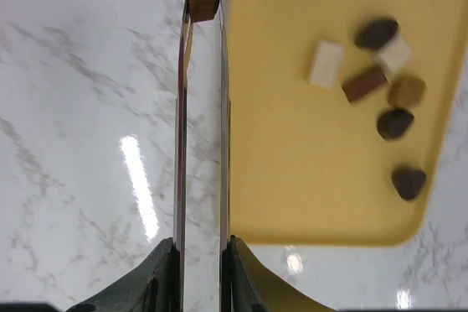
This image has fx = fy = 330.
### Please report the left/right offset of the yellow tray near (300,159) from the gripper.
Roughly 9.9 cm to the right.

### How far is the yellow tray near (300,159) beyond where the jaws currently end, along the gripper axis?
16.4 cm along the approach axis.

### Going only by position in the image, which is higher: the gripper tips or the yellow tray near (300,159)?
In the image, the yellow tray near (300,159) appears higher than the gripper tips.

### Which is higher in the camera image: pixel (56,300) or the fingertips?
In the camera image, the fingertips appear higher than pixel (56,300).

